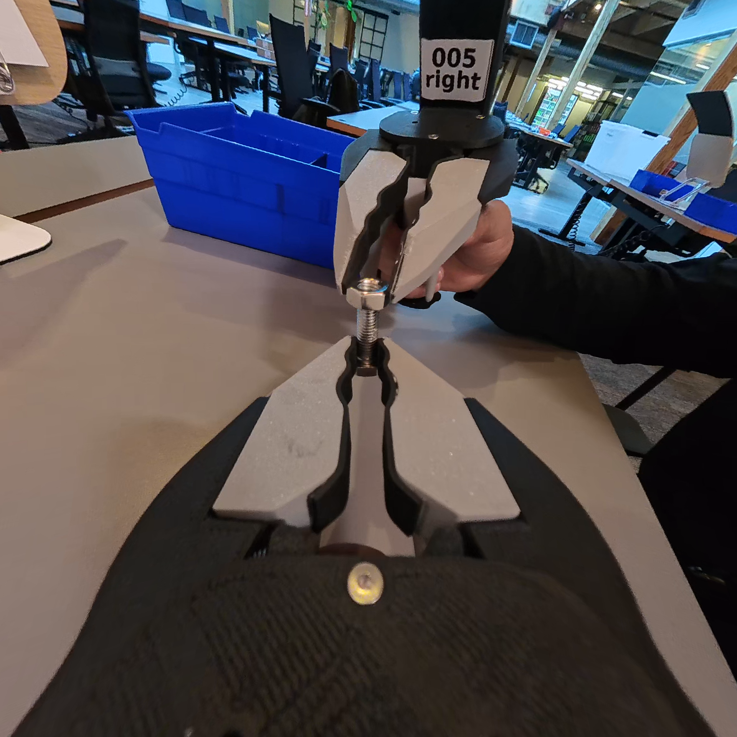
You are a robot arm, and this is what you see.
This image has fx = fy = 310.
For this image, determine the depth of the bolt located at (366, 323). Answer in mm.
approximately 131 mm
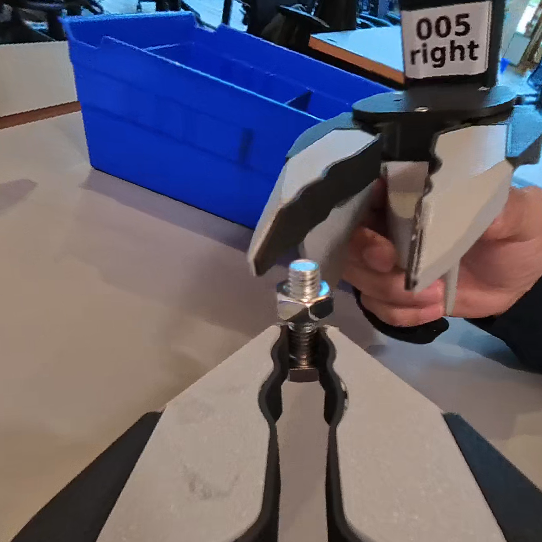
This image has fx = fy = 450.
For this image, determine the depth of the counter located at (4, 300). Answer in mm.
approximately 266 mm
